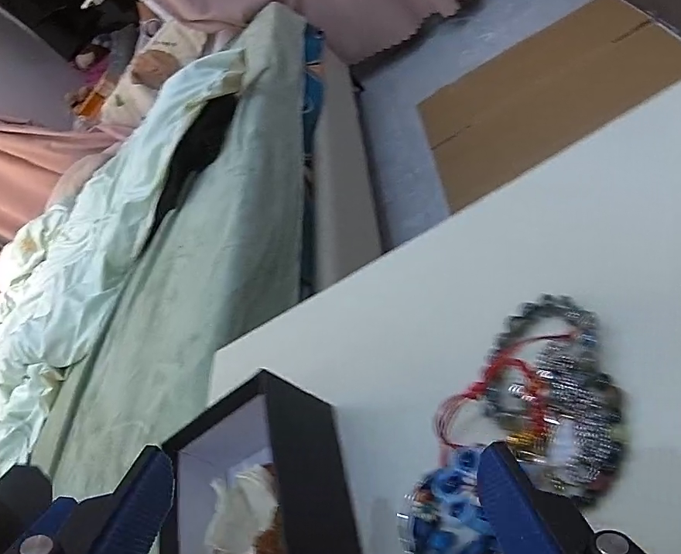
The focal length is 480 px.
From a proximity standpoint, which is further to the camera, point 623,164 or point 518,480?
point 623,164

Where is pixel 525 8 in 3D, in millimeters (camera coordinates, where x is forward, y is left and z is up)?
(1231, -572, 843)

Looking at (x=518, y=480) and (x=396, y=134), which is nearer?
(x=518, y=480)

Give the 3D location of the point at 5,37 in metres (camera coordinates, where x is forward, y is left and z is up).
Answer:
(1.895, 1.810, 1.386)

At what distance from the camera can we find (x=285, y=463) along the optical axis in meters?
0.22

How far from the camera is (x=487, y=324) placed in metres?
0.25

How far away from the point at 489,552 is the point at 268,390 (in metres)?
0.14

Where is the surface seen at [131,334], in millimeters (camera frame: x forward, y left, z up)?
(626, 296, -77)

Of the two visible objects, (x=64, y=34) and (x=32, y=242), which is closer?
(x=32, y=242)

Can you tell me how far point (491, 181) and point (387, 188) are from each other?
0.32m

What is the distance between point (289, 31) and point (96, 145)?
1.03 m

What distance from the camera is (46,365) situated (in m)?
0.80

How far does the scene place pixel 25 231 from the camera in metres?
1.37

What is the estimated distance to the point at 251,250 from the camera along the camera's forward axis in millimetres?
576

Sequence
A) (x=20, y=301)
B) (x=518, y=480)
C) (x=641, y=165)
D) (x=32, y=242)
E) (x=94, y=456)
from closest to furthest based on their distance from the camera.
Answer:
(x=518, y=480) < (x=641, y=165) < (x=94, y=456) < (x=20, y=301) < (x=32, y=242)

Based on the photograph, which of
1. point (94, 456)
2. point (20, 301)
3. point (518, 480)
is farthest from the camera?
point (20, 301)

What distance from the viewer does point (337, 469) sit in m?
0.25

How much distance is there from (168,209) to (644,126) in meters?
0.72

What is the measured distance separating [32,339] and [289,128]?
656 mm

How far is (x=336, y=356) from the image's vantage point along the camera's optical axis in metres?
0.32

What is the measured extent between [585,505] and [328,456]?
5.62 inches

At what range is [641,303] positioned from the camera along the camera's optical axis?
0.19m

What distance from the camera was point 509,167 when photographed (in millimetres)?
951
